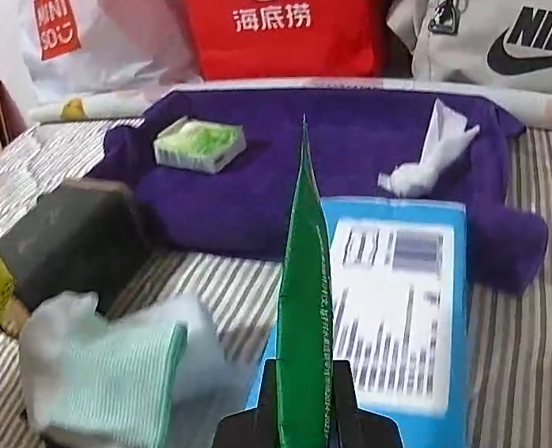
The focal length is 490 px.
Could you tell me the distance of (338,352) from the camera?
198mm

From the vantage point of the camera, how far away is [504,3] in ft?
1.334

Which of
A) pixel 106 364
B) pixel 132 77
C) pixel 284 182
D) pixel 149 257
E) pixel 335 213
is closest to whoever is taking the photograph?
pixel 106 364

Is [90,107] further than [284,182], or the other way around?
[90,107]

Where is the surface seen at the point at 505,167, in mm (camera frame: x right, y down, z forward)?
(170, -44, 333)

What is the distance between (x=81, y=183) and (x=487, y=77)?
1.276 feet

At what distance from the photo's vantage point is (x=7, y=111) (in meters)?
0.928

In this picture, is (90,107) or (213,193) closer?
(213,193)

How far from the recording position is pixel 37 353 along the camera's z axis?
217mm

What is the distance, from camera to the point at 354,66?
0.532m

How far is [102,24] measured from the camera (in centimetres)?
53.4

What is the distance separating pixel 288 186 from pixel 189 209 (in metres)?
0.094

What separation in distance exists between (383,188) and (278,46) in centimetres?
26.2

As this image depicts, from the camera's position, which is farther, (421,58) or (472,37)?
(421,58)

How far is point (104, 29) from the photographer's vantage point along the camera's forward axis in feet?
1.770

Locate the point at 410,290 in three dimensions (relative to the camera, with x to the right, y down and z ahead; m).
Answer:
(0.062, 0.030, 0.217)

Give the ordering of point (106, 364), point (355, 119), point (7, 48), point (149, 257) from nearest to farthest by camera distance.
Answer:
point (106, 364)
point (149, 257)
point (355, 119)
point (7, 48)

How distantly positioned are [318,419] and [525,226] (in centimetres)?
22.6

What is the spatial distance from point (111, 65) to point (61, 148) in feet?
0.402

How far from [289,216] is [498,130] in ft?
0.588

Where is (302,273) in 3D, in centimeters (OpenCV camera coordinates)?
(0.5, 1.0, 10.1)

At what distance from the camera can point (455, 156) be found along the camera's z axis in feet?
1.177

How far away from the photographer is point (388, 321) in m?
0.206
